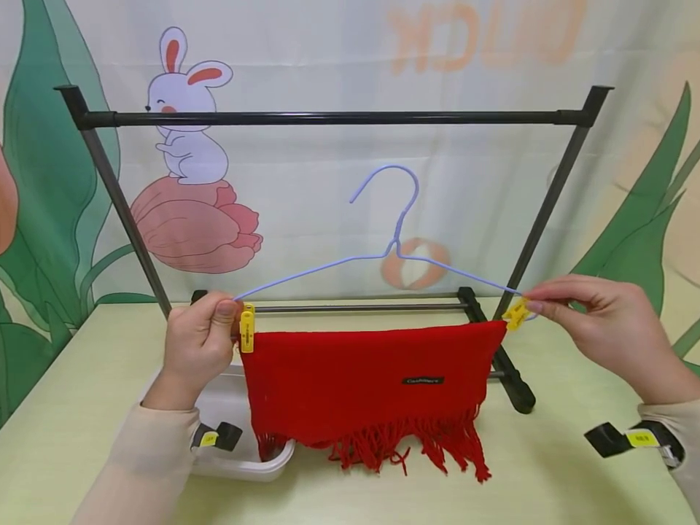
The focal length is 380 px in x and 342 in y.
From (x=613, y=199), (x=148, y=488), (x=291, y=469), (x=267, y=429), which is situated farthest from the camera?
(x=613, y=199)

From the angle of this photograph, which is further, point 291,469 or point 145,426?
point 291,469

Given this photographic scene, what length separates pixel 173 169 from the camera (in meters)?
0.619

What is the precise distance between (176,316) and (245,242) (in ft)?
1.266

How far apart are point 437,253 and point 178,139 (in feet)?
1.730

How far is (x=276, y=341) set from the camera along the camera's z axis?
40.2 cm

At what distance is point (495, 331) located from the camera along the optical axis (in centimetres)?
46.3

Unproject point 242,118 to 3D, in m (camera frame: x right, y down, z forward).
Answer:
(-0.164, -0.243, 0.568)

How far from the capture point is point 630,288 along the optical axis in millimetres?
353

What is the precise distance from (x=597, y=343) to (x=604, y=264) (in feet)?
1.363

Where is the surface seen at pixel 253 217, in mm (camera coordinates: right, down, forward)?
(-177, -92, 681)

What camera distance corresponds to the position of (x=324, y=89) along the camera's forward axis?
551mm

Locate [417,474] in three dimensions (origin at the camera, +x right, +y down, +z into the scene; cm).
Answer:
(8.9, 31.1, 50.0)

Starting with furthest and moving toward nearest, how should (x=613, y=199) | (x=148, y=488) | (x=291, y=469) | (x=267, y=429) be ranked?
(x=613, y=199) > (x=291, y=469) > (x=267, y=429) > (x=148, y=488)

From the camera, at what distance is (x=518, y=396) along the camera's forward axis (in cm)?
59.3

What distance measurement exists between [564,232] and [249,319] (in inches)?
24.84

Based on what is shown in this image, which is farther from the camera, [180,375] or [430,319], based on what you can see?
[430,319]

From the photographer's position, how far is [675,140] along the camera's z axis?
1.798ft

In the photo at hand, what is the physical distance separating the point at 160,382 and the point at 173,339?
57mm

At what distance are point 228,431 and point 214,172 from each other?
440mm

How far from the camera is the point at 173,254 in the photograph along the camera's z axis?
73.2 cm

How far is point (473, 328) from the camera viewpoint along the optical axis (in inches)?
18.01

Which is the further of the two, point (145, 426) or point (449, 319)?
point (449, 319)
